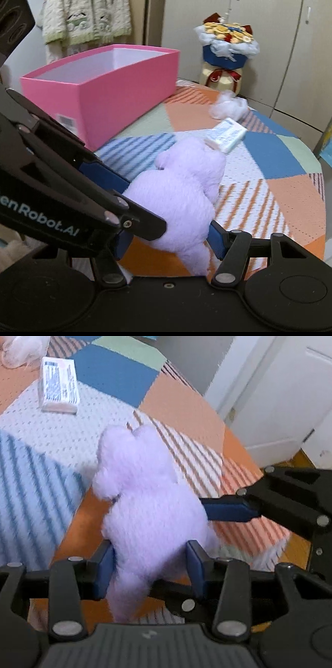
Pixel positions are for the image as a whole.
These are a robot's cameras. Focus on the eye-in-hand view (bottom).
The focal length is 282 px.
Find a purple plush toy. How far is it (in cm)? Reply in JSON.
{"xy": [148, 502], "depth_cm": 16.0}
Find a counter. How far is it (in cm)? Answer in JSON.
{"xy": [13, 438], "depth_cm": 25.1}
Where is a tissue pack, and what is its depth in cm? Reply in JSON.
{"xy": [59, 384], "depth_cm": 28.2}
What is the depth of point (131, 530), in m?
0.150
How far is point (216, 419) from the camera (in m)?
0.390
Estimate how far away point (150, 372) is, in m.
0.408
